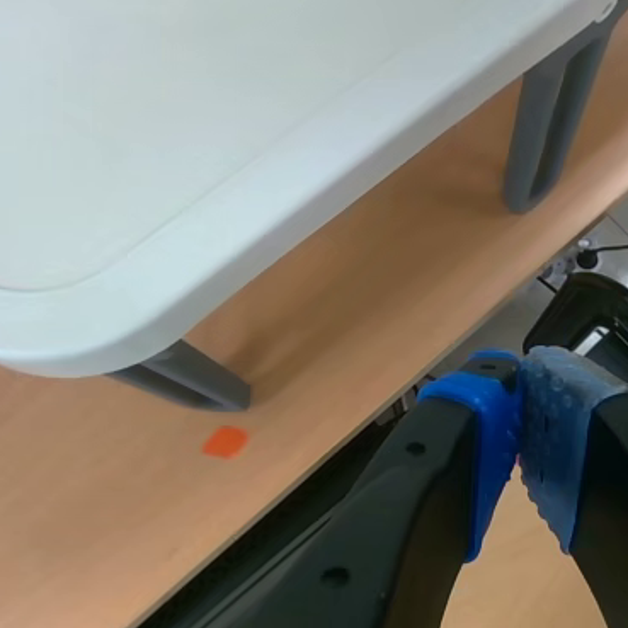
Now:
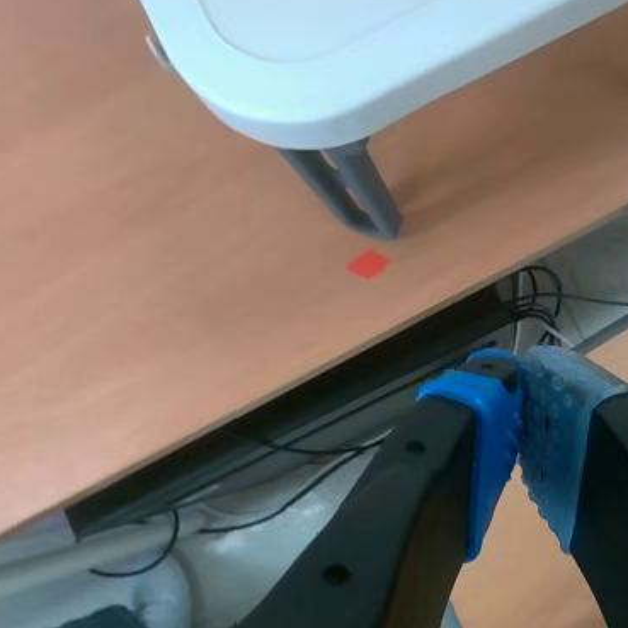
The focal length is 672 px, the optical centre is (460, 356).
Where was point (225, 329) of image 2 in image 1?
[73, 554]
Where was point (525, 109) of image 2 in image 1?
[356, 244]
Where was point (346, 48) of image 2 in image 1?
[123, 259]
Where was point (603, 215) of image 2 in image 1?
[461, 333]
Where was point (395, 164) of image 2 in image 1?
[229, 333]
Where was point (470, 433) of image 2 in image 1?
on the gripper
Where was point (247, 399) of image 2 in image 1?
out of view
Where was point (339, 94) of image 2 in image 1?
[125, 311]
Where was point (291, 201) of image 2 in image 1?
[125, 392]
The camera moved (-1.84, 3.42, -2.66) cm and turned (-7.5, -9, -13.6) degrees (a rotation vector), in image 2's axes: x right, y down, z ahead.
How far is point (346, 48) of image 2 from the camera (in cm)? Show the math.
Same point in image 1: (123, 259)
Lens distortion: small
With the camera's turn undone = (123, 259) rotated by (7.5, 9, 13.6) degrees = (277, 113)
Parallax in x = 277 − 346 = -69 px
Pixels from centre = 277 − 460 = -183 px
Depth = (focal length × move right − pixels from centre × move ahead) ÷ parallax = (672 × (-1.84) − (-183) × (-2.66)) ÷ (-69) = (-1236.48 − 486.78) ÷ (-69) = -1723.26 ÷ (-69) = 25.0 cm
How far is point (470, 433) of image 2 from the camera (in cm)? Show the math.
Same point in image 1: it moves with the camera, so can't triangulate
Depth by eye ≈ 10.5 cm
